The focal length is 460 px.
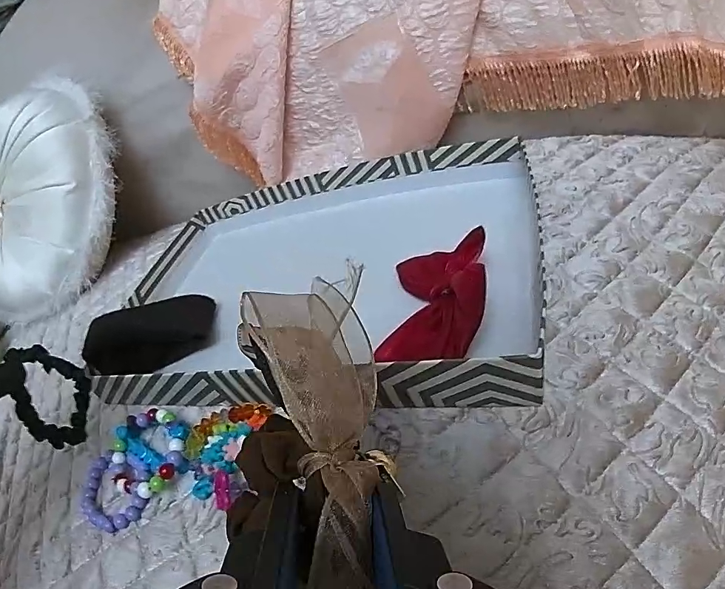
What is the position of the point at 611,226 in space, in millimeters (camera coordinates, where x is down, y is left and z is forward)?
(-52, -168, 276)

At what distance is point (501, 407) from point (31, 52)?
2.656 ft

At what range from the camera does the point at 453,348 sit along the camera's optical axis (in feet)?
0.701

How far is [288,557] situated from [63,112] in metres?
0.655

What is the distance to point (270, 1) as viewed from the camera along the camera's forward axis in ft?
1.321

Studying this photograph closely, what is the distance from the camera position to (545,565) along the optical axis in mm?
139

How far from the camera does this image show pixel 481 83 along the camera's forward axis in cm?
38.5

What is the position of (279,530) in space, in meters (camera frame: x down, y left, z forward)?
(0.049, 0.017, 0.085)

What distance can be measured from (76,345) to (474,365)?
1.494 feet

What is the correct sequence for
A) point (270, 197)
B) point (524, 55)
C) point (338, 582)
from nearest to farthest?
1. point (338, 582)
2. point (524, 55)
3. point (270, 197)

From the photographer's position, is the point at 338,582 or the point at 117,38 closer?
the point at 338,582

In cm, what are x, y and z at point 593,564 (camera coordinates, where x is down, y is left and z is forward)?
(9.5, -9.0, 13.2)

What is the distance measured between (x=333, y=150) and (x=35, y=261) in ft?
1.379

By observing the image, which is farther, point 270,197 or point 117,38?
point 117,38

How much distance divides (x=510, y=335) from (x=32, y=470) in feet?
1.284

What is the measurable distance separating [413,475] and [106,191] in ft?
1.722

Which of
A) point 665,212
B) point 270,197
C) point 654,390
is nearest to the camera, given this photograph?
point 654,390

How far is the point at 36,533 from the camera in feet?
0.766

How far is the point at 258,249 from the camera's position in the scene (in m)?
0.411

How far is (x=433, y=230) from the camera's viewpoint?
0.335 m

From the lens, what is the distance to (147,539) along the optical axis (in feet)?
0.677

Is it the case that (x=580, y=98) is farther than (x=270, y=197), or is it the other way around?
(x=270, y=197)

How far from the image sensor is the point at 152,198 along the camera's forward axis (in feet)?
2.113
